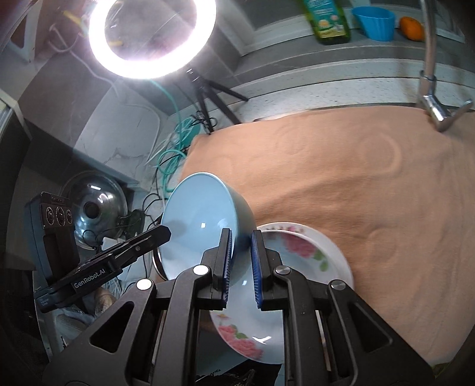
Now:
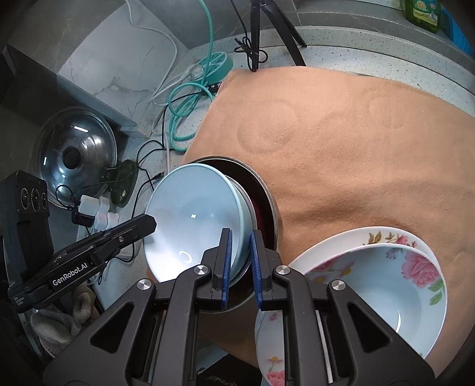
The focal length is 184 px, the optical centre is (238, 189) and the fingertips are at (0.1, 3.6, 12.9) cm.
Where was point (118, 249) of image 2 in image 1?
[134, 257]
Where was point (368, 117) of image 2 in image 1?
[276, 152]
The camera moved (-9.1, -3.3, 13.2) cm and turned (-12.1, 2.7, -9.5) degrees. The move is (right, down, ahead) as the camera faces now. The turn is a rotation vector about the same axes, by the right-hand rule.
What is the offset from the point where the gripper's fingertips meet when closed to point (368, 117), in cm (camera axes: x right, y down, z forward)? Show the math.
Match in image 1: (276, 152)
Lens distortion: too large to triangulate
Estimated depth: about 17.1 cm
Right of the camera: about 16.0 cm
Down from the camera: about -8.8 cm
Offset = (right, down, depth) - fingertips = (16.0, -8.8, 17.1) - (0.1, 3.6, 12.9) = (15.9, -12.4, 4.2) cm
Between the fingers? no
